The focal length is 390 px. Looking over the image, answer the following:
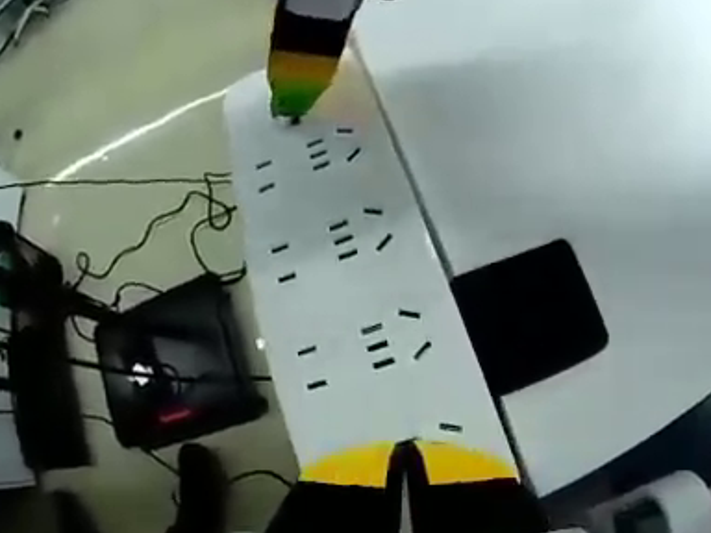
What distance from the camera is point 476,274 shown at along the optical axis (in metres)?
0.149

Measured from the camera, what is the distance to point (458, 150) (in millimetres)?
169

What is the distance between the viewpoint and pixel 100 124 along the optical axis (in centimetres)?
123.9

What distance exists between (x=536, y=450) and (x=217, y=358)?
33.21 inches

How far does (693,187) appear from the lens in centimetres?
14.9

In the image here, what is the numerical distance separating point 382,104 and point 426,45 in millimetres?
53

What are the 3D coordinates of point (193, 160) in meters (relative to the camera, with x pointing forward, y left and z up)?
(1.101, 0.507, 0.323)

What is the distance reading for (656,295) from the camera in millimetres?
137

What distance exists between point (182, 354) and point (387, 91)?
86.3 centimetres

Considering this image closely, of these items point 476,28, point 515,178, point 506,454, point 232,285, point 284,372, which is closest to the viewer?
point 506,454

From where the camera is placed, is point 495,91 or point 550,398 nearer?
point 550,398

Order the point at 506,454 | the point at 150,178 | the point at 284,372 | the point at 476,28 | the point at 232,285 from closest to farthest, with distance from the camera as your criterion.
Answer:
the point at 506,454
the point at 284,372
the point at 476,28
the point at 232,285
the point at 150,178

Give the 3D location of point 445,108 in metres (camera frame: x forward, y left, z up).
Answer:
(0.177, -0.043, 0.078)

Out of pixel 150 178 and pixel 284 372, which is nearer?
pixel 284 372

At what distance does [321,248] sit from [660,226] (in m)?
0.160

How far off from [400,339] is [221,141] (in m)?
1.143

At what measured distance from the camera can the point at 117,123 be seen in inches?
48.04

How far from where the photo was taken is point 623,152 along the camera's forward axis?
0.524 ft

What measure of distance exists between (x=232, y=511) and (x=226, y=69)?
54.36 inches

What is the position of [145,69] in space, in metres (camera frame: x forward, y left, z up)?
(1.306, 0.904, 0.807)

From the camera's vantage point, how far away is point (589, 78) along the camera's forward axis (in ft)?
0.578

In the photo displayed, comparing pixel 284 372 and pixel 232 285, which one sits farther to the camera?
pixel 232 285

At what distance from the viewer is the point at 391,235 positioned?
14.4 centimetres
